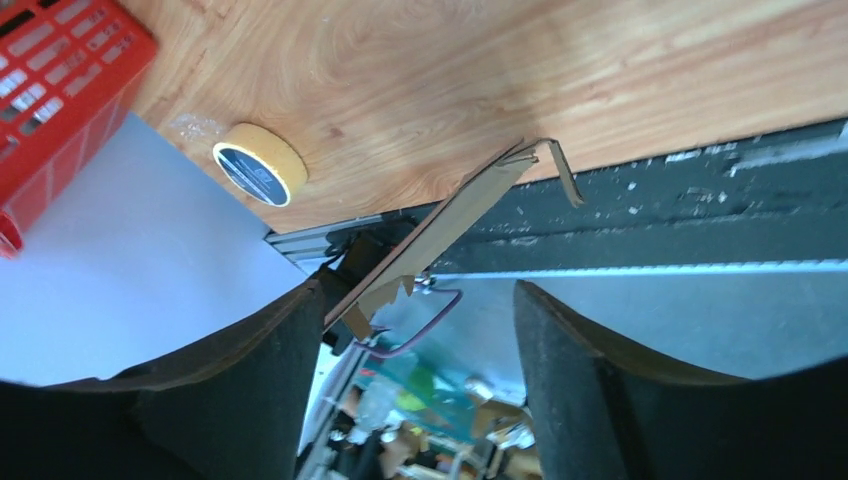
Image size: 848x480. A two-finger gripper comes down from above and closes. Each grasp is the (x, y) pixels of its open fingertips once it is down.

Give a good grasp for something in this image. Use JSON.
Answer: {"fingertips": [[559, 186], [602, 165]]}

